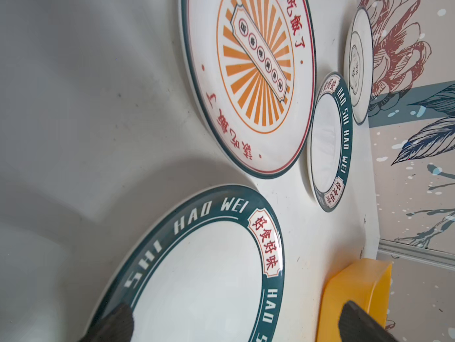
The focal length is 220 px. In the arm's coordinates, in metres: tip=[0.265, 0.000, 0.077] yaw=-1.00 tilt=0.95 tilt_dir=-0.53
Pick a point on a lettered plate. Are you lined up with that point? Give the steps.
Lettered plate: pixel (198, 281)
Where the gripper would land, going straight down: (160, 271)
Error right in the image ~ 0.031 m
Error up in the image ~ -0.019 m
Image right, in the arm's axes = (cos(yaw), sin(yaw)) = (cos(-1.00), sin(-1.00)) = (0.540, -0.841)
Image up, in the arm's axes = (-sin(yaw), cos(yaw)) = (0.841, 0.540)
Move = error right * image right + error up * image up = 0.031 * (0.540, -0.841) + (-0.019) * (0.841, 0.540) = (0.001, -0.036) m
New position = tip + move = (0.265, 0.000) + (0.001, -0.036) = (0.266, -0.036) m
Distance to move = sqrt(0.001**2 + (-0.036)**2) = 0.036 m
Lined up (within 0.02 m)? 0.036 >= 0.02, so no
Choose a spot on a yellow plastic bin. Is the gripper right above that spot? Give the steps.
Yellow plastic bin: pixel (362, 282)
Where the gripper would land, going straight down: (160, 271)
Error right in the image ~ 0.329 m
Error up in the image ~ -0.124 m
Image right, in the arm's axes = (cos(yaw), sin(yaw)) = (cos(-1.00), sin(-1.00)) = (0.540, -0.841)
Image up, in the arm's axes = (-sin(yaw), cos(yaw)) = (0.841, 0.540)
Move = error right * image right + error up * image up = 0.329 * (0.540, -0.841) + (-0.124) * (0.841, 0.540) = (0.073, -0.344) m
New position = tip + move = (0.265, 0.000) + (0.073, -0.344) = (0.338, -0.344) m
Distance to move = sqrt(0.073**2 + (-0.344)**2) = 0.352 m
Lined up (within 0.02 m)? 0.352 >= 0.02, so no
